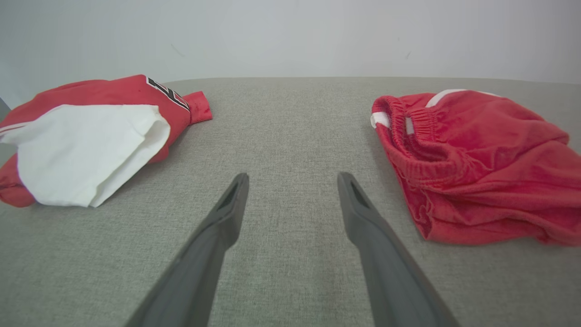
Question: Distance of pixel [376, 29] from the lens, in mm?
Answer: 510 millimetres

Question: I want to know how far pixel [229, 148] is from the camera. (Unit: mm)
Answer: 231 millimetres

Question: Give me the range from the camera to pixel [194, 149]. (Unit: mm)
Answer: 234 millimetres

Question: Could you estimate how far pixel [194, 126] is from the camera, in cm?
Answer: 26.7 centimetres

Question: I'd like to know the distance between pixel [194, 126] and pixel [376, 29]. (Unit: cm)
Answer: 49.4 centimetres

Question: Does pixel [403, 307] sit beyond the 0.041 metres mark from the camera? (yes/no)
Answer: yes

